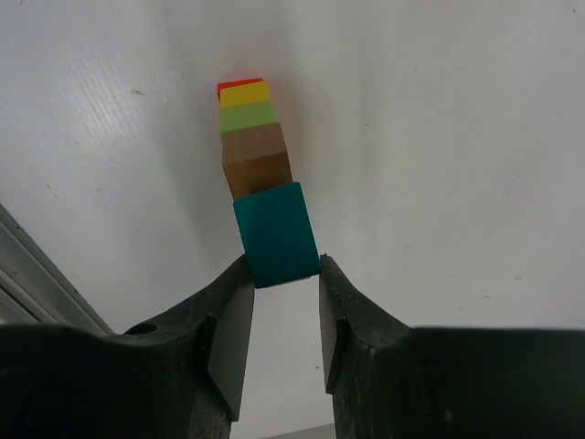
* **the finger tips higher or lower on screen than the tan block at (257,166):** lower
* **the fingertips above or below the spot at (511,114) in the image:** below
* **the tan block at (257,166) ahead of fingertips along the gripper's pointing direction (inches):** 0.7
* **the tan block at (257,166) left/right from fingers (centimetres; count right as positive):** -1.0
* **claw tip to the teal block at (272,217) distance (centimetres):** 2.6
